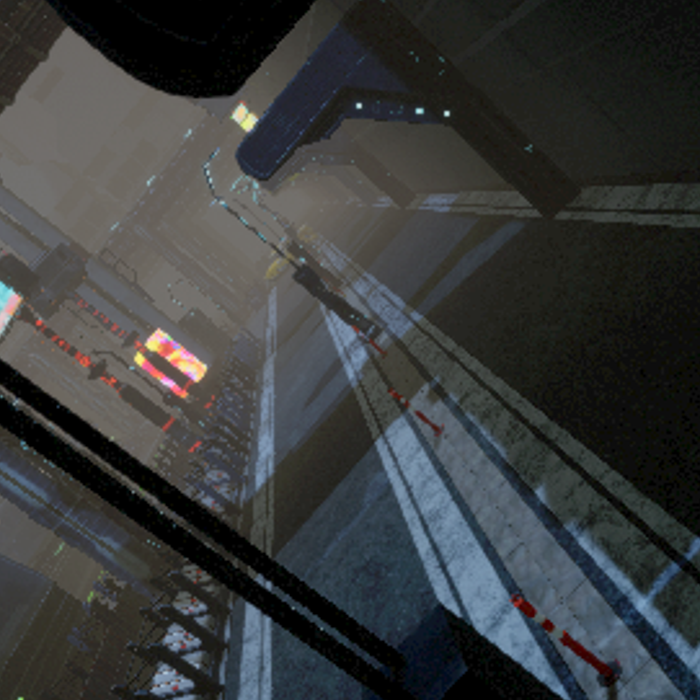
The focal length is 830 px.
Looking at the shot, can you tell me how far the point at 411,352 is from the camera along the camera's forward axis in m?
16.7

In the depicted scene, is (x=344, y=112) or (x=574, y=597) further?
(x=344, y=112)

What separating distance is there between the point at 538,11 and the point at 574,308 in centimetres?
369

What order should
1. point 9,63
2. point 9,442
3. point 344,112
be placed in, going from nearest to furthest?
1. point 344,112
2. point 9,63
3. point 9,442

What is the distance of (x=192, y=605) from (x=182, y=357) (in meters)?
28.8

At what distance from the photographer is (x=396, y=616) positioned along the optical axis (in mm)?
9120

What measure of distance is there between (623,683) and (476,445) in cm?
512

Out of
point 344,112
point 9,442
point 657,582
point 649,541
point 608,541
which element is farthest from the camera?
point 9,442

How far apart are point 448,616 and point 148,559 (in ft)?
60.6

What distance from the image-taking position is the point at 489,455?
10.1 meters

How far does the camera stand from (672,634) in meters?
5.57

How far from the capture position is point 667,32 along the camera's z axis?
8.54m

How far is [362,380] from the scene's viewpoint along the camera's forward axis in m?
18.3

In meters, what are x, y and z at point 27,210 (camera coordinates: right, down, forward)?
(-15.54, -6.58, 40.99)

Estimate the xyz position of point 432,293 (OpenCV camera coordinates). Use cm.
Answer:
(190, -121, 1865)

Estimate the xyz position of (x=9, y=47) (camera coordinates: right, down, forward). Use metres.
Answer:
(-7.31, -6.44, 18.54)

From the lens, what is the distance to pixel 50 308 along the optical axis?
33.3 meters

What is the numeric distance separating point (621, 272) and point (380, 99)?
5.68 metres

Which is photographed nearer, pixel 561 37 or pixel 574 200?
pixel 561 37

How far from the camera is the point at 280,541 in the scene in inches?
590

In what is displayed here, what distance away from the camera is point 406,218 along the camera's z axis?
30148mm

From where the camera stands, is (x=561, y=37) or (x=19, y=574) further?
(x=19, y=574)

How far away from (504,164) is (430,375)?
3923mm
